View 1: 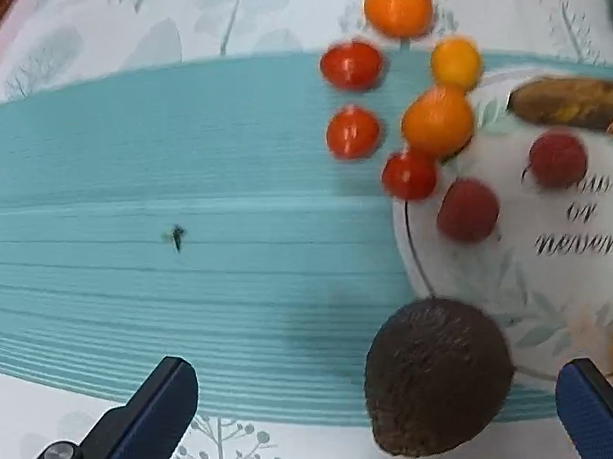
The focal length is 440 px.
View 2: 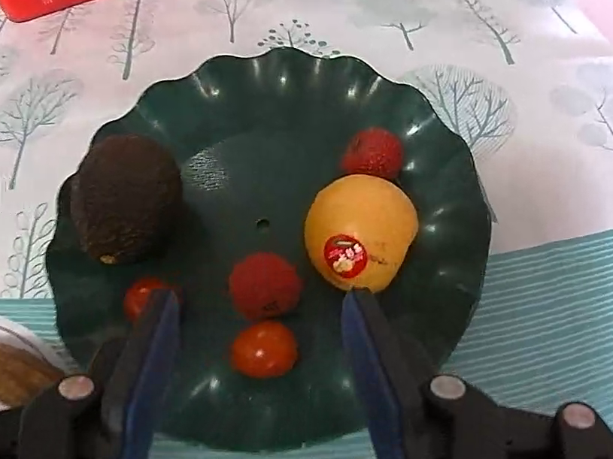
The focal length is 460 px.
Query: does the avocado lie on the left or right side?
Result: left
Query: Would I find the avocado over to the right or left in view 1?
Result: right
